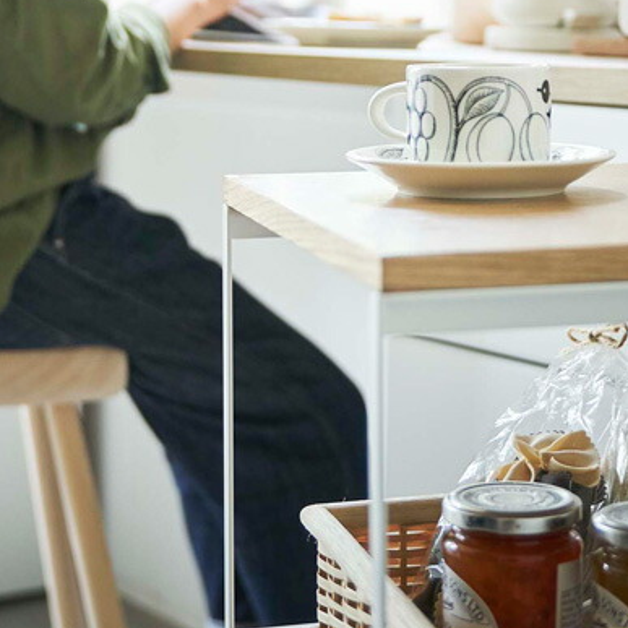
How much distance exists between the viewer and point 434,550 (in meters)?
0.92

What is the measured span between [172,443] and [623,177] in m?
1.04

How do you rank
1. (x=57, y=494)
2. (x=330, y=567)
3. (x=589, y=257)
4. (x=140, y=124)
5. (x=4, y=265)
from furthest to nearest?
(x=140, y=124), (x=57, y=494), (x=4, y=265), (x=330, y=567), (x=589, y=257)

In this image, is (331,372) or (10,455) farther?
(10,455)

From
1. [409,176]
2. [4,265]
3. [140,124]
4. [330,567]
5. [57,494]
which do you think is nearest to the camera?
[409,176]

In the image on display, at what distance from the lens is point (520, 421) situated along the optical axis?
1.09 meters

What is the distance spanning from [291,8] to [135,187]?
38 cm

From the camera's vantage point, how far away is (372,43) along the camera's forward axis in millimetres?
2125

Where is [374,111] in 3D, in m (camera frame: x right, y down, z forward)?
(0.03, -0.11, 0.93)

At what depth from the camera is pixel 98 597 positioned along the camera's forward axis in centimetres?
187

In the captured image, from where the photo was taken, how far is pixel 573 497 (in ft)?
2.79

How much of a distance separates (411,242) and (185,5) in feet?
4.34

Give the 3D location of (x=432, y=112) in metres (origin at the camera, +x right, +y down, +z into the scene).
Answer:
(0.06, -0.10, 0.87)

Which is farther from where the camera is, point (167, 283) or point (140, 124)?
point (140, 124)

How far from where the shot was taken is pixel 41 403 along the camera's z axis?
5.99 ft

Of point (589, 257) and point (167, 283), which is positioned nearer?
point (589, 257)

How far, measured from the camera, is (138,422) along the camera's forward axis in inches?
107

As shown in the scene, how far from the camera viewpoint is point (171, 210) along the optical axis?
2.53 meters

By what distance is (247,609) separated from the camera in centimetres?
200

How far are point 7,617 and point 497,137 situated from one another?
84.1 inches

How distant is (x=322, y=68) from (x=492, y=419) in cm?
43

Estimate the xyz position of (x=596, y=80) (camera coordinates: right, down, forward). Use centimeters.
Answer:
(26, -22, 154)

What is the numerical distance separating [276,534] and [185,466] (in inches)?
5.4
